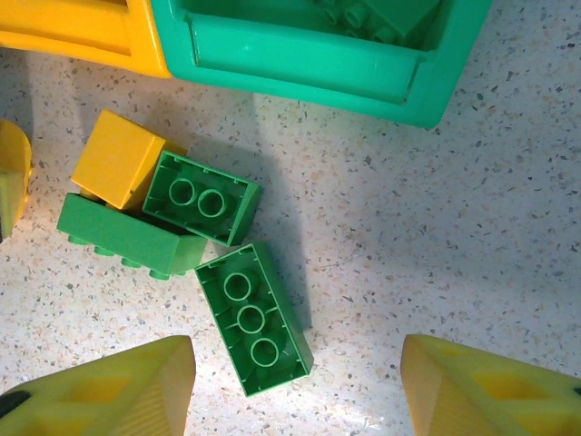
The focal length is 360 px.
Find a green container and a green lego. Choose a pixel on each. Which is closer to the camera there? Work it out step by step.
Green container: at (300, 60), depth ~ 14.1 cm
Green lego: at (253, 317), depth ~ 16.8 cm
Comparison: 14.1 < 16.8
Closer to the camera: green container
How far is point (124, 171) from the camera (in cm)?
16.4
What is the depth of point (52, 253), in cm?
20.7
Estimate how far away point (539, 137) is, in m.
0.160
